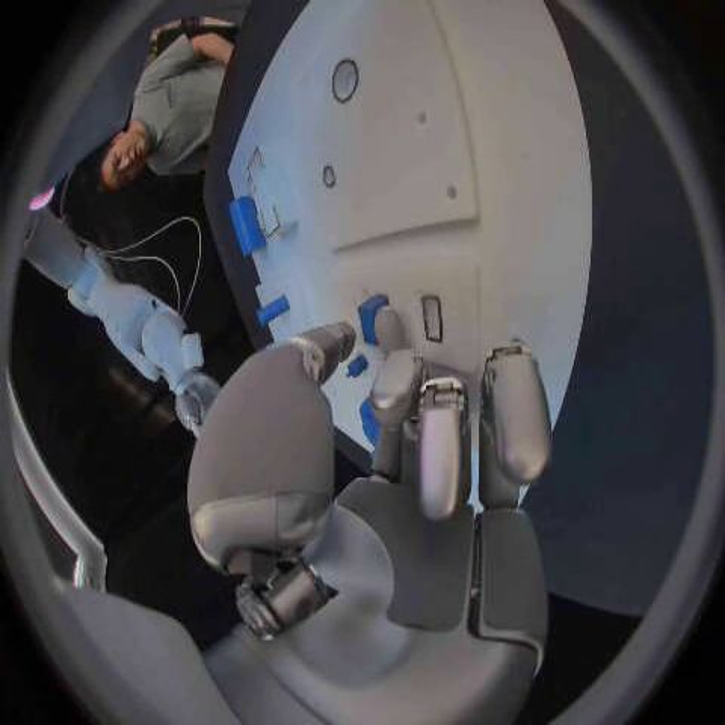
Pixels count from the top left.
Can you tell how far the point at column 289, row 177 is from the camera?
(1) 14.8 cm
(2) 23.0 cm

1

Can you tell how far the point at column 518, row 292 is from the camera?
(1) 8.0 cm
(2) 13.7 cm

1

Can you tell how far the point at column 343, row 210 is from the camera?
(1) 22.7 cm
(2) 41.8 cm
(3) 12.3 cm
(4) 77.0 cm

3

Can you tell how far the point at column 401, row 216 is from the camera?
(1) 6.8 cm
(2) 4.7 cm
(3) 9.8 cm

3

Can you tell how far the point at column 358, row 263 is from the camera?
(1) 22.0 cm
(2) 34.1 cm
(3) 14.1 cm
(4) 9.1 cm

3

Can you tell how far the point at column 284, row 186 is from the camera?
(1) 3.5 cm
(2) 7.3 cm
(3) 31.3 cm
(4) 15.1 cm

4

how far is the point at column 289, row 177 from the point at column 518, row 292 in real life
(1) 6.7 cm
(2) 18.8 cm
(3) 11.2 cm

2

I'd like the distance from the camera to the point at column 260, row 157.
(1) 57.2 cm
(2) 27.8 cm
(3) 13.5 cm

3

